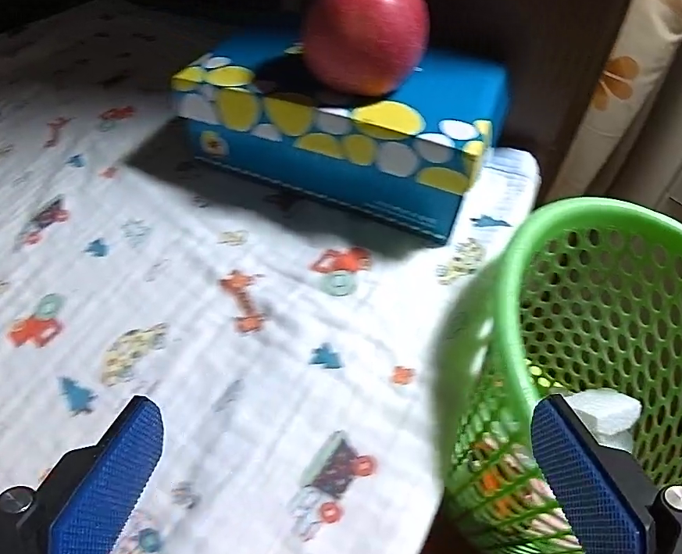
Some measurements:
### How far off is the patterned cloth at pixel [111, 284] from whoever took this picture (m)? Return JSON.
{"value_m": 0.295}

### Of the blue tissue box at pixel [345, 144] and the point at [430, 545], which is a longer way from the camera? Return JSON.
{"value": "point at [430, 545]"}

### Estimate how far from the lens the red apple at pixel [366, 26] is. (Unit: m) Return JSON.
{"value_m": 0.256}

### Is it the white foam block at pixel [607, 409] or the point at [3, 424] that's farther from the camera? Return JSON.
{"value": "white foam block at pixel [607, 409]"}

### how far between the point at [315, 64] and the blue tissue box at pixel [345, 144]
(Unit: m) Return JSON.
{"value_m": 0.055}

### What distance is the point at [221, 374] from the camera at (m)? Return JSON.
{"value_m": 0.263}

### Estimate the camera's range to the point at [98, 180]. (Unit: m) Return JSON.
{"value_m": 0.358}

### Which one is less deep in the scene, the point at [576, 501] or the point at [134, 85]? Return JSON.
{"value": "point at [576, 501]"}

